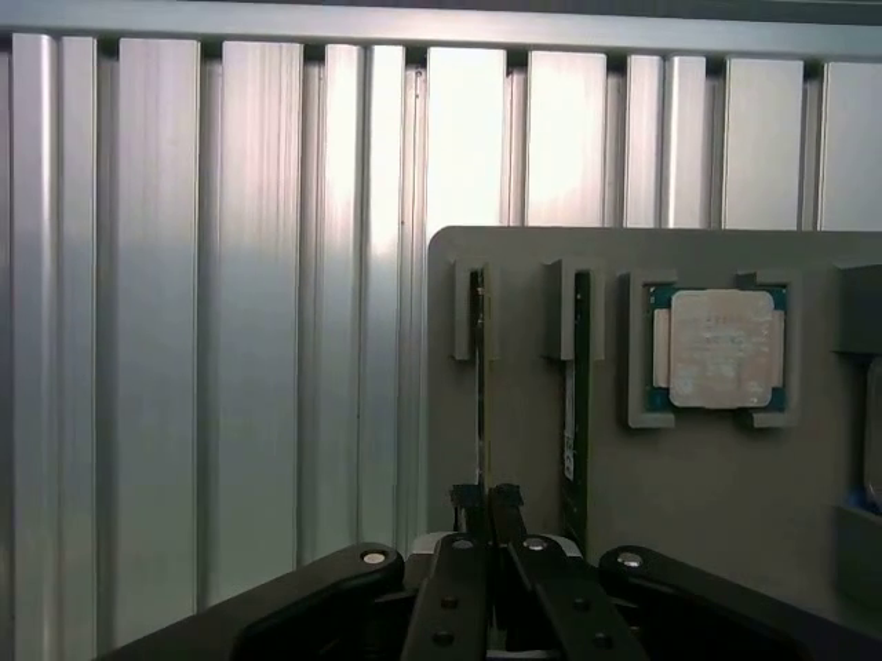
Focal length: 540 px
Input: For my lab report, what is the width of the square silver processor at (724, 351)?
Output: Around 4.0 cm across.
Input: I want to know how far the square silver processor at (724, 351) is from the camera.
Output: Roughly 19.6 cm.
